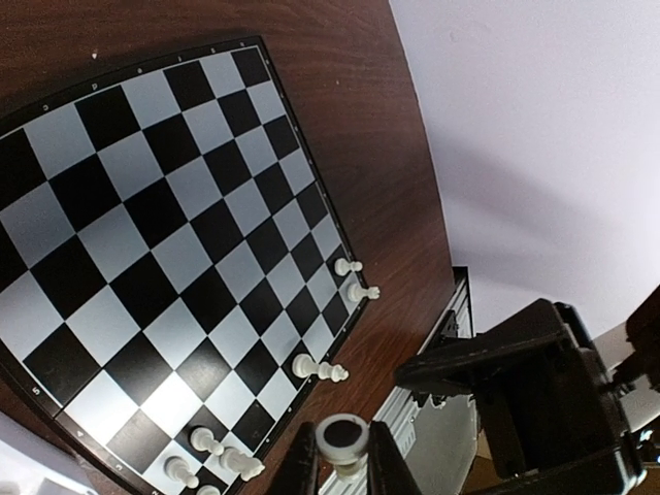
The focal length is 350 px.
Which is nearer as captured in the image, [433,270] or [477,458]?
[433,270]

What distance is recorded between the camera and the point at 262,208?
24.8cm

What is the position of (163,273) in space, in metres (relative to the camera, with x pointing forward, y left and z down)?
(0.183, 0.102, 0.009)

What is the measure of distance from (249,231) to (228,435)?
144mm

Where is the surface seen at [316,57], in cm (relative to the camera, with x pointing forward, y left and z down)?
(33.0, 2.5, -21.4)

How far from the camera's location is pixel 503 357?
0.127 metres

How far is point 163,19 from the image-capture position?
18.8 cm

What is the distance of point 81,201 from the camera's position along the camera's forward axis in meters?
0.143

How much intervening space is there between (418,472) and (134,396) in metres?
0.508

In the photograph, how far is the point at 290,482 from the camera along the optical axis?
0.063m

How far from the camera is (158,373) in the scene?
17.4 cm

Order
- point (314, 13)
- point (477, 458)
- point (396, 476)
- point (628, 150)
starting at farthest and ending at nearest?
point (477, 458)
point (628, 150)
point (314, 13)
point (396, 476)

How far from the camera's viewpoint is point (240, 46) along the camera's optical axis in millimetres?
229

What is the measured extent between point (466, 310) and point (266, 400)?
0.573m

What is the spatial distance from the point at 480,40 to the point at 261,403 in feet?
2.103

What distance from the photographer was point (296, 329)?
0.271 metres

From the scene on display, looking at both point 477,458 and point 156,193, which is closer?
point 156,193

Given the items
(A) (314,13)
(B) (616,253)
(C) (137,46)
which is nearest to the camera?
(C) (137,46)

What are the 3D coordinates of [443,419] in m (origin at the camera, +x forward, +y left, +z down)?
(0.592, -0.198, 0.307)

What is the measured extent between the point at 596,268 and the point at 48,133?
777mm

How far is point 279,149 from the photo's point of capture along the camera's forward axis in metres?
0.264

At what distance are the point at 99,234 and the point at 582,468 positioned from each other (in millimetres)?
238

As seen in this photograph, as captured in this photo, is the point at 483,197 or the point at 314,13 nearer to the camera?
the point at 314,13
